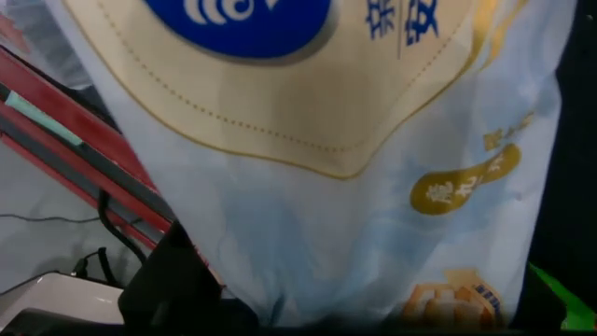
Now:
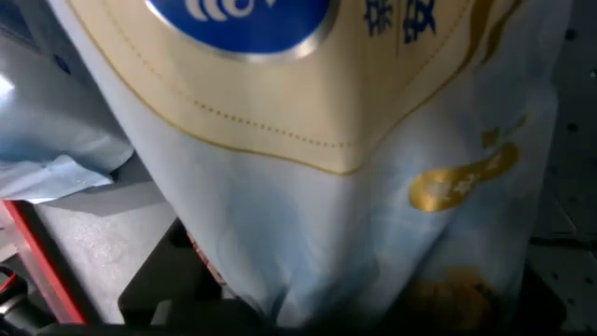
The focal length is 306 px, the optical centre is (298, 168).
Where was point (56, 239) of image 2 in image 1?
[98, 104]
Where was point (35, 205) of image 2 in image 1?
[77, 89]
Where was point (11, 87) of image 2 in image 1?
out of view
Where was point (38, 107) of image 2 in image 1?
out of view
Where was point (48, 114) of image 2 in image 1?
out of view
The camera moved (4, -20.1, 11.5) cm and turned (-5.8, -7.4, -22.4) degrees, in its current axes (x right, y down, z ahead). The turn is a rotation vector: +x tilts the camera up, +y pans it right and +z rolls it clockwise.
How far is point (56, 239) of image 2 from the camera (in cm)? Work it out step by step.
Same point in image 1: (98, 104)
Lens distortion: small
Corrected for the turn = (98, 104) rotated by (5.8, 7.4, 22.4) degrees = (186, 14)
Shift in y = 14 - 239 = -225 px
Pixels from centre = 14 - 168 = -154 px
Depth = (focal length * move down - pixels from centre * move ahead) / shift = (306 * (-20.1) - (-154) * 11.5) / (-225) = (-6150.6 - (-1771)) / (-225) = -4379.6 / (-225) = 19.5 cm
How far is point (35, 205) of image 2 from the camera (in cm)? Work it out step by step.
Same point in image 1: (77, 89)
Lens distortion: small
Corrected for the turn = (77, 89) rotated by (5.8, 7.4, 22.4) degrees = (173, -7)
Shift in y = -7 - 205 = -212 px
Pixels from centre = -7 - 168 = -175 px
Depth = (focal length * move down - pixels from centre * move ahead) / shift = (306 * (-20.1) - (-175) * 11.5) / (-212) = (-6150.6 - (-2012.5)) / (-212) = -4138.1 / (-212) = 19.5 cm
